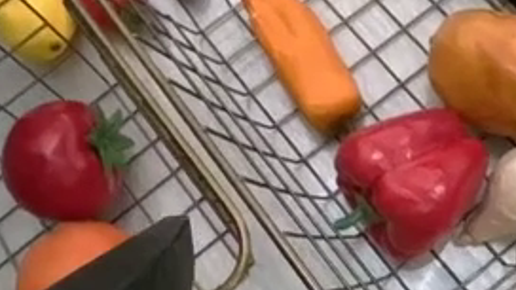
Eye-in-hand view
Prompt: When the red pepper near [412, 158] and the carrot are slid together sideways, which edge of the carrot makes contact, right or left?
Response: right

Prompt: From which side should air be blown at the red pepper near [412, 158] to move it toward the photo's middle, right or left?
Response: right

